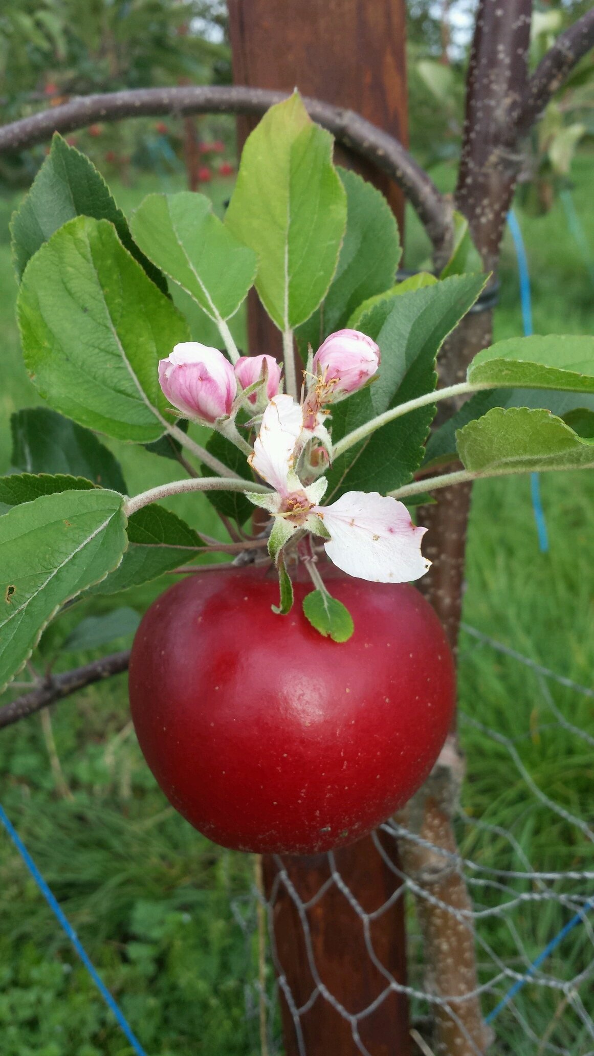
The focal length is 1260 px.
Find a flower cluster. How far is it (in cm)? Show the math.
Position in the image: (296, 448)
Edge pixels: (193, 342), (408, 581)
Apparent size = √((408 - 193)² + (581 - 342)²) = 321 px
Real size ≈ 6.9 cm
Depth = focal length × real size / apparent size = 1260 × 6.9 / 321 = 27.1 cm
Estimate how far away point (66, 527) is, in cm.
27.5
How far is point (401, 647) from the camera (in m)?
0.323
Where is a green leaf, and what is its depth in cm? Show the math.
Position in the image: (289, 210)
Edge pixels: (286, 101), (295, 326)
Apparent size = √((295 - 286)² + (326 - 101)²) = 225 px
Real size ≈ 5.9 cm
Depth = focal length × real size / apparent size = 1260 × 5.9 / 225 = 33.0 cm
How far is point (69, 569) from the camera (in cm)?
27.3
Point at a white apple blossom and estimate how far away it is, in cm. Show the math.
Position in the image: (342, 522)
Edge pixels: (257, 437), (415, 579)
Apparent size = √((415 - 257)² + (579 - 437)²) = 212 px
Real size ≈ 4.5 cm
Depth = focal length × real size / apparent size = 1260 × 4.5 / 212 = 26.7 cm
